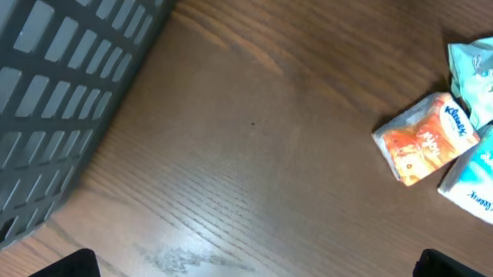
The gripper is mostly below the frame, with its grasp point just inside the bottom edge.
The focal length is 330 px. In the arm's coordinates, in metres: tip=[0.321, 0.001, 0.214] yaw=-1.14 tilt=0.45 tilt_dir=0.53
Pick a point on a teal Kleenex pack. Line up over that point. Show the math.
Teal Kleenex pack: at (491, 173)
Spot straight below the gripper: (262, 188)
Gap right in the picture ≈ 0.193 m
Gap up in the picture ≈ 0.019 m
Picture right, in the arm's axes = (cos(yaw), sin(yaw)) = (cos(-1.14), sin(-1.14)) = (0.418, -0.909)
Picture up, in the arm's axes = (-sin(yaw), cos(yaw)) = (0.909, 0.418)
Move = gap right * picture right + gap up * picture up = 0.193 * (0.418, -0.909) + 0.019 * (0.909, 0.418) = (0.098, -0.167) m
New position = tip + move = (0.321, 0.001) + (0.098, -0.167) = (0.419, -0.166) m
Length of the move = sqrt(0.098^2 + (-0.167)^2) = 0.194 m
Already lined up (within 0.02 m)? 0.194 >= 0.02, so no
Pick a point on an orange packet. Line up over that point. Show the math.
Orange packet: at (426, 137)
Spot straight below the gripper: (262, 188)
Gap right in the picture ≈ 0.137 m
Gap up in the picture ≈ 0.049 m
Picture right, in the arm's axes = (cos(yaw), sin(yaw)) = (cos(-1.14), sin(-1.14)) = (0.418, -0.909)
Picture up, in the arm's axes = (-sin(yaw), cos(yaw)) = (0.909, 0.418)
Move = gap right * picture right + gap up * picture up = 0.137 * (0.418, -0.909) + 0.049 * (0.909, 0.418) = (0.102, -0.104) m
New position = tip + move = (0.321, 0.001) + (0.102, -0.104) = (0.423, -0.103) m
Length of the move = sqrt(0.102^2 + (-0.104)^2) = 0.146 m
Already lined up (within 0.02 m)? 0.146 >= 0.02, so no
